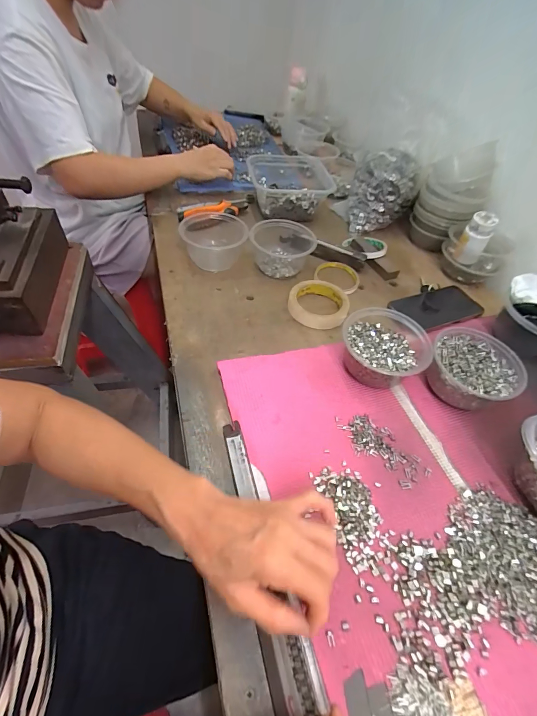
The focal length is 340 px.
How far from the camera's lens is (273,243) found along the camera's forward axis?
0.656 m

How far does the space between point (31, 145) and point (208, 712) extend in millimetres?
1216

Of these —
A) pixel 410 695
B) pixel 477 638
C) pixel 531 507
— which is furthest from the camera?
pixel 531 507

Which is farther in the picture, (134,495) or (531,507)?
(531,507)

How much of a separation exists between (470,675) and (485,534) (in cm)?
12.0

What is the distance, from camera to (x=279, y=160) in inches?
29.74

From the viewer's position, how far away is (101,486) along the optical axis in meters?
0.312

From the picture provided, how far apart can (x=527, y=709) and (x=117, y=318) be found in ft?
2.835

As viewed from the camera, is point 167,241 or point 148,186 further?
point 148,186

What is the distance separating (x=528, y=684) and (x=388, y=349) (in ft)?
1.127

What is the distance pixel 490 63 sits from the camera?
65.0 cm

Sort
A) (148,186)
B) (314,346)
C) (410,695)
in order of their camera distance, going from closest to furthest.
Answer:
1. (410,695)
2. (314,346)
3. (148,186)

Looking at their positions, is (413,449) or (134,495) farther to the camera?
(413,449)

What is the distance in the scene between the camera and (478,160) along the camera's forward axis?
2.002ft

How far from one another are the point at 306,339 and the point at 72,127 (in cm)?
58.2

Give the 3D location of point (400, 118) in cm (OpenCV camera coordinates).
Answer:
(27.9, -50.7, 71.7)

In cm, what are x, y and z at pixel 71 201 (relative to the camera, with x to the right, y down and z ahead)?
(-46.4, -36.7, 79.7)

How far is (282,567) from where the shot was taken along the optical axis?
24.4 cm

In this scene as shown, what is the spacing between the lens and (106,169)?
26.10 inches

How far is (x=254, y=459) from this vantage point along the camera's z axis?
381 mm

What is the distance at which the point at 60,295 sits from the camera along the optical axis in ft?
1.875

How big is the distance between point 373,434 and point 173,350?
0.943 ft

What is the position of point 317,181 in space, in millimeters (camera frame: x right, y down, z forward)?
(114, -409, 785)
